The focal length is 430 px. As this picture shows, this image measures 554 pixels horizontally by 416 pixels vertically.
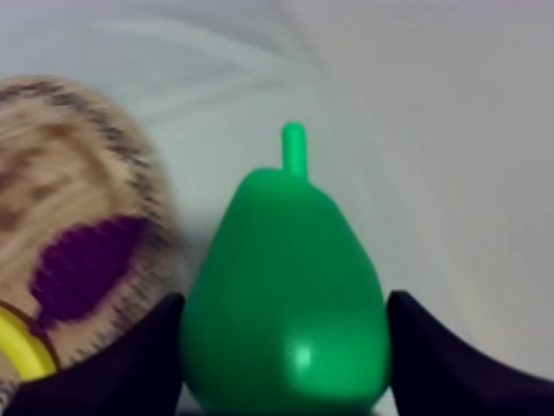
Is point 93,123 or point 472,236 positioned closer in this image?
point 93,123

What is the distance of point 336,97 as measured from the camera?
446mm

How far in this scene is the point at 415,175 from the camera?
1.400ft

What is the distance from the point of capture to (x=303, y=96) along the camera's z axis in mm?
436

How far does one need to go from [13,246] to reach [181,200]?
0.160 meters

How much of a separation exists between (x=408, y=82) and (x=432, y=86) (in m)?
0.027

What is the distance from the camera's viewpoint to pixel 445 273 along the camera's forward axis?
1.416 ft

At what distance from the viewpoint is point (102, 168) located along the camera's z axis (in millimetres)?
358

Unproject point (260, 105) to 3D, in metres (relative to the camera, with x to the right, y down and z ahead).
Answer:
(-0.017, -0.102, 0.421)

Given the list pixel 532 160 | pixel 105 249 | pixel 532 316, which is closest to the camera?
pixel 105 249

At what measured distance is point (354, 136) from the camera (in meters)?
0.441

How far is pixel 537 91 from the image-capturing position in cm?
31.5

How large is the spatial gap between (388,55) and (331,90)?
0.072m

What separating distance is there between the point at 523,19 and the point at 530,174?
142 mm

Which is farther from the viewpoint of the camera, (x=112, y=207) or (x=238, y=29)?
(x=238, y=29)

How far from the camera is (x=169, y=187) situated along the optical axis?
373mm

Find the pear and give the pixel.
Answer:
(280, 277)

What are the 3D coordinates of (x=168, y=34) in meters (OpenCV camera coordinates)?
(-0.114, -0.179, 0.410)
